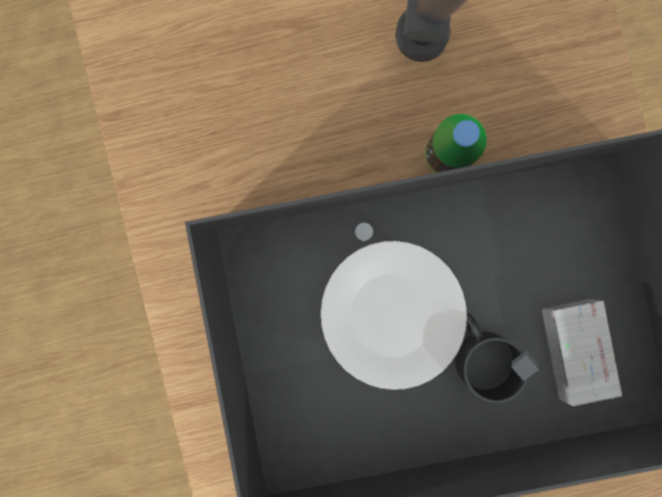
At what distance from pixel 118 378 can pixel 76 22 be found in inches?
42.38

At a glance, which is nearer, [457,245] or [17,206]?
[457,245]

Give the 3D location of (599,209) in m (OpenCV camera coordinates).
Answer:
(0.388, -0.056, 1.294)

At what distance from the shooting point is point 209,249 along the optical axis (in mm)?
1210

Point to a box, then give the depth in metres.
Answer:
(581, 352), 1.228 metres

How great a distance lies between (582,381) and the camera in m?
1.23

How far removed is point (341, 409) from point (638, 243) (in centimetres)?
48.6

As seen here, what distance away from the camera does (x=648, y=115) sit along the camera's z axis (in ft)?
7.04

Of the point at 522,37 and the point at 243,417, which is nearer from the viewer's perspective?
the point at 243,417

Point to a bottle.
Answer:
[455, 143]

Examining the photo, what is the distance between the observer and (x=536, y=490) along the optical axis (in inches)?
42.40

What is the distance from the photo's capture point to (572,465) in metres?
1.15

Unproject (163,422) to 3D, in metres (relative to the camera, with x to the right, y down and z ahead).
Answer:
(-0.402, 0.419, 2.168)

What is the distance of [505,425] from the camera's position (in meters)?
1.29

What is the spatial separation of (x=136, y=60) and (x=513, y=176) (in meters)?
0.57

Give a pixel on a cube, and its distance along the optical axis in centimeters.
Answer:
(524,366), 116.1 centimeters

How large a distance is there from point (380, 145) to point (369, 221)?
4.37 inches

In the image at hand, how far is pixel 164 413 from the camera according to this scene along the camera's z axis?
216.8 cm

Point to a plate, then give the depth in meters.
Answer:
(393, 315), 1.233 meters

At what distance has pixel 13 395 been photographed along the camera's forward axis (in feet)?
7.15
